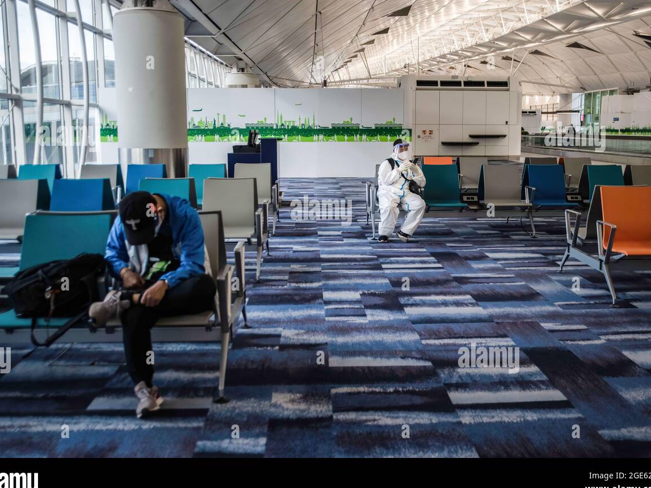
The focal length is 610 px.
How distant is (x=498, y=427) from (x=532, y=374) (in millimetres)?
870

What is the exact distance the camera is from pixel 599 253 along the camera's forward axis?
5.93 metres

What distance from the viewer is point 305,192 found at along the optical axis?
51.6ft

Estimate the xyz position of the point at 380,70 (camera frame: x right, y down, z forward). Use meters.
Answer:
(5.89, -18.55, 64.78)

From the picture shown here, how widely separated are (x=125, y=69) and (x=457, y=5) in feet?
79.1

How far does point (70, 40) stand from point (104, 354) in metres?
10.1

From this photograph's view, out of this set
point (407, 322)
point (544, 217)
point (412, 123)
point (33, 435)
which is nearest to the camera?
point (33, 435)

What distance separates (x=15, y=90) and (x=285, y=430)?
356 inches

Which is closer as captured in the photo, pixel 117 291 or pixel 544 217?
pixel 117 291

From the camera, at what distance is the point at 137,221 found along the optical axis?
348 centimetres

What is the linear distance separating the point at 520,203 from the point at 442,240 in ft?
4.07

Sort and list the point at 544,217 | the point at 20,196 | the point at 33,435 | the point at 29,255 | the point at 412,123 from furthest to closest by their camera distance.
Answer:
the point at 412,123 > the point at 544,217 > the point at 20,196 > the point at 29,255 > the point at 33,435

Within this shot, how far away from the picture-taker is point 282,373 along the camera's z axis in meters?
4.05

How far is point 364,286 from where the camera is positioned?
6.39 metres

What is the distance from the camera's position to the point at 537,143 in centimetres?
3509

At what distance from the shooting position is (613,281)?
6433mm

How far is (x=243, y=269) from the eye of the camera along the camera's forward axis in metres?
4.38

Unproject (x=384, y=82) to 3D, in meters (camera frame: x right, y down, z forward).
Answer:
(6.86, -18.77, 70.41)

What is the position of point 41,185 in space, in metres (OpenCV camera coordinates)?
(-3.15, -0.65, 6.71)

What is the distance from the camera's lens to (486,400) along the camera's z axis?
364 centimetres

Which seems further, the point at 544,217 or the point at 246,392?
the point at 544,217

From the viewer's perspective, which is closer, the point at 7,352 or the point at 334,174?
the point at 7,352
